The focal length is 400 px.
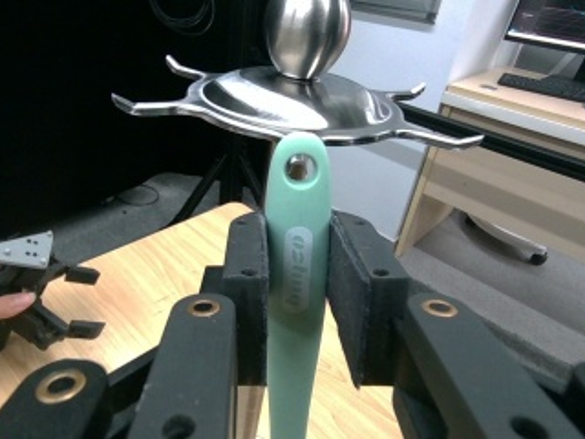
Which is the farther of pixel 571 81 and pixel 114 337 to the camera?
pixel 571 81

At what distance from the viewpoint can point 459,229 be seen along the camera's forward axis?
2.057 metres

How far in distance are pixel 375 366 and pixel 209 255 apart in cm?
62.4

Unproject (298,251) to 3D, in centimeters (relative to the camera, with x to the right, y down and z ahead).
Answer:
(0.1, 0.8, 10.3)

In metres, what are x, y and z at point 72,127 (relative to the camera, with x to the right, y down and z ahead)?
(-0.899, -0.377, 1.551)

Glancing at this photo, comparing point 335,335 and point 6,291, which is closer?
point 6,291

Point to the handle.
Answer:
(297,165)

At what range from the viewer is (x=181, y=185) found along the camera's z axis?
2175mm

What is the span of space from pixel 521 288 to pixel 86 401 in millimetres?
1948

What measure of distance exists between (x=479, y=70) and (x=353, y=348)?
1.740 meters

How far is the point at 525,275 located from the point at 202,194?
4.752 feet

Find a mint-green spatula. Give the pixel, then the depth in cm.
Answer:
(298, 273), 10.7 cm

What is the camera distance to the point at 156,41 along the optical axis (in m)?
1.680

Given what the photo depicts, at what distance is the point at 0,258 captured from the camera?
389 millimetres

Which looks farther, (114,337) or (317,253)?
(114,337)

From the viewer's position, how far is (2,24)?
1208 mm

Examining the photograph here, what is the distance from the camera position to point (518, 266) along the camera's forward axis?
1.849 meters

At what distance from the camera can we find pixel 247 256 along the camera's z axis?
0.269 feet

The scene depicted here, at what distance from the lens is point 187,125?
80.13 inches
